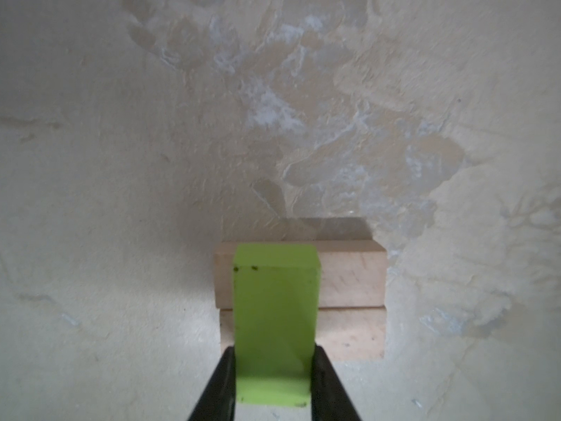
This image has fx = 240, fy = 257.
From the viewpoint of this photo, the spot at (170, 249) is 114 mm away.
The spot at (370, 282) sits 105 mm from the camera.
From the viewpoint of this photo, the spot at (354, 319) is 108 mm away.
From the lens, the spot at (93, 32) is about 95 mm away.
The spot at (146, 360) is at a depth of 124 mm.
